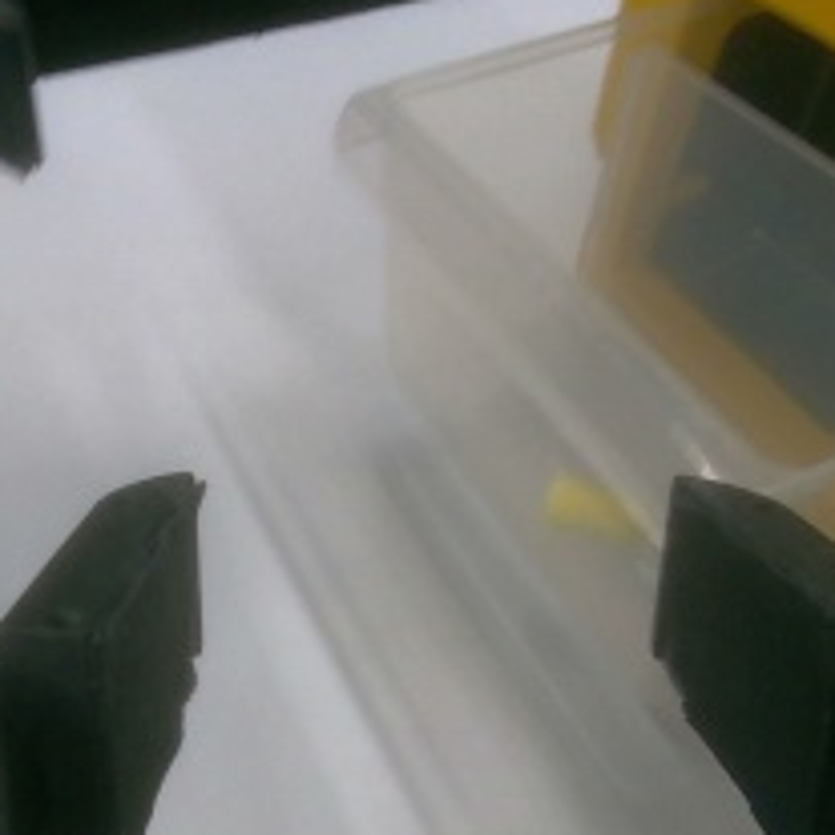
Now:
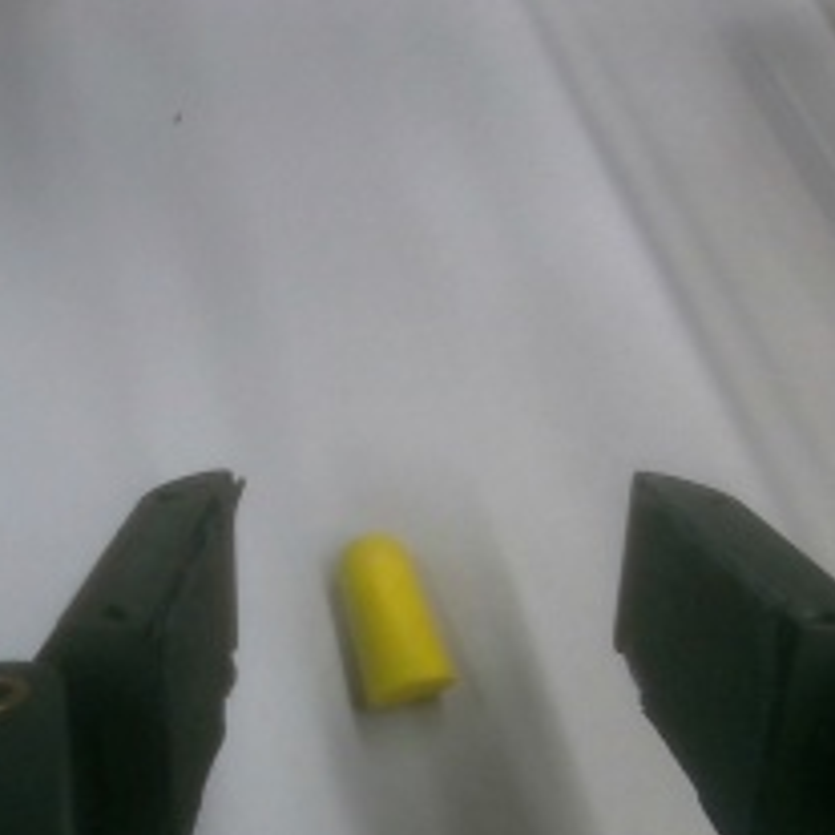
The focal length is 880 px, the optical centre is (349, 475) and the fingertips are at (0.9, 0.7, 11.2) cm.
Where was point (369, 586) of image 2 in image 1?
out of view
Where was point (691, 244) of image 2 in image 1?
[352, 622]
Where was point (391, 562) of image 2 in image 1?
out of view
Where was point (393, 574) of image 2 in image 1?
out of view
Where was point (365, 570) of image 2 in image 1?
out of view
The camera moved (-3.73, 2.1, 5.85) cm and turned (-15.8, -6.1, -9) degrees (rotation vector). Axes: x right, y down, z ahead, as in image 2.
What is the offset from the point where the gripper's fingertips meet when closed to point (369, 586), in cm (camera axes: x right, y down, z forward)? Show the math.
Same point in image 1: out of view, so can't triangulate
Depth ≈ 12.6 cm
Right of the camera = (x − centre x) × depth / focal length = (369 − 349) × 12.6 / 880 = 0.3 cm
Down from the camera = (y − centre y) × depth / focal length = (586 − 475) × 12.6 / 880 = 1.6 cm
Offset = (right, down, depth) − fingertips = (0.3, 1.6, 12.6) − (0.9, 0.7, 11.2) = (-0.6, 0.9, 1.4) cm
Between the fingers? maybe
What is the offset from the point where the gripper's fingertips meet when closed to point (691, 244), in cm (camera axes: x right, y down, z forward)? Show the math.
Same point in image 1: (352, 622)
Lens distortion: small
Corrected for the turn = (352, 622) rotated by (15.8, 6.1, 9) degrees = (442, 385)
Shift in x = 442 − 691 = -249 px
Pixels from centre = 442 − 349 = 93 px
Depth = (focal length × move right − pixels from centre × move ahead) / shift = (880 × (-3.73) − 93 × 5.85) / (-249) = (-3282.4 − 544.05) / (-249) = -3826.45 / (-249) = 15.4 cm
Right of the camera = (x − centre x) × depth / focal length = (691 − 349) × 15.4 / 880 = 6.0 cm
Down from the camera = (y − centre y) × depth / focal length = (244 − 475) × 15.4 / 880 = -4.0 cm
Offset = (right, down, depth) − fingertips = (6.0, -4.0, 15.4) − (0.9, 0.7, 11.2) = (5.1, -4.7, 4.2) cm
Between the fingers? no
